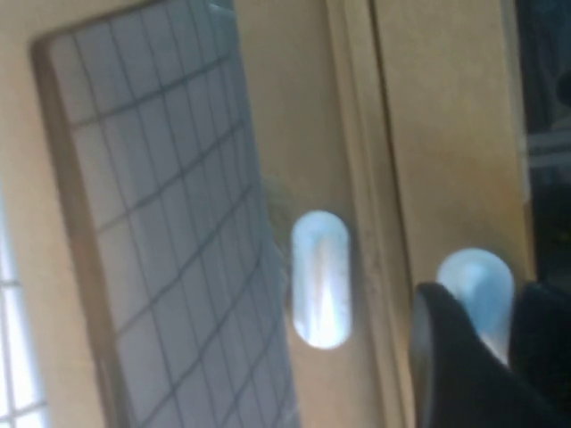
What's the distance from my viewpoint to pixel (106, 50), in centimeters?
16.9 cm.
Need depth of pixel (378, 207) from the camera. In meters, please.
0.139 m.
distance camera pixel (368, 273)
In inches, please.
5.8 in.
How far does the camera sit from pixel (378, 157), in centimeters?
13.5 cm.
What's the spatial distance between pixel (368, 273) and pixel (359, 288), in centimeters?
0.6 cm.
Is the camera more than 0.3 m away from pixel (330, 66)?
No.
